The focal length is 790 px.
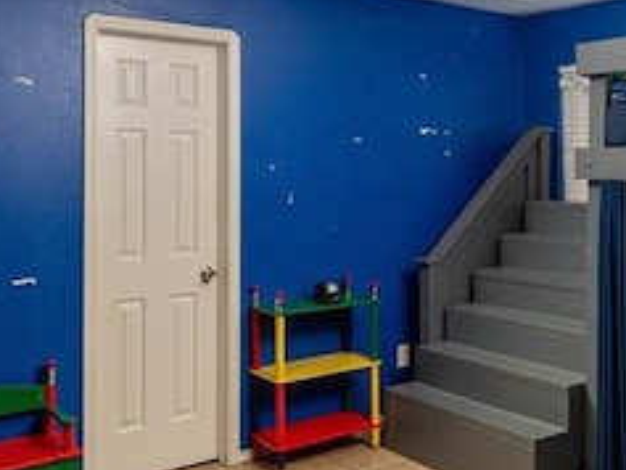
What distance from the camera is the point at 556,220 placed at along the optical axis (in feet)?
15.6

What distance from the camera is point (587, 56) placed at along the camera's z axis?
3462mm

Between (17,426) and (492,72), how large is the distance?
11.3 feet

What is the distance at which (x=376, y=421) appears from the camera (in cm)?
440

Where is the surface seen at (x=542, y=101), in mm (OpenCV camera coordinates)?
(1578, -913, 5154)

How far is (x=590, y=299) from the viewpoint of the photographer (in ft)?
11.7

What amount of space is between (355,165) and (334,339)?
99cm

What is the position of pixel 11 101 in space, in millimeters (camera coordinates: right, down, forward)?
(-1282, -594, 3539)

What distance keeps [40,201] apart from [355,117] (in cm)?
175

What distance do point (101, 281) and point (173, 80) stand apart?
103 cm

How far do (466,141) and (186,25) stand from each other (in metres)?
1.99

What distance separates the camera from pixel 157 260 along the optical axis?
4.03m

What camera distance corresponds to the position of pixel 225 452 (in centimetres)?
428

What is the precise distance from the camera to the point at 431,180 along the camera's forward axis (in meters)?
4.84

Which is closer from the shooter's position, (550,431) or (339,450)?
(550,431)

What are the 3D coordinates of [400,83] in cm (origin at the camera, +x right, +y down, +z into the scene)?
(54, -93, 466)

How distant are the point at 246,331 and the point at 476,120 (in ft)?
6.68

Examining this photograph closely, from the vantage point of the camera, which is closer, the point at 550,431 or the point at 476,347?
the point at 550,431

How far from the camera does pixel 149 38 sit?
3.88 m

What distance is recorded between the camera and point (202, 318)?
4196 mm
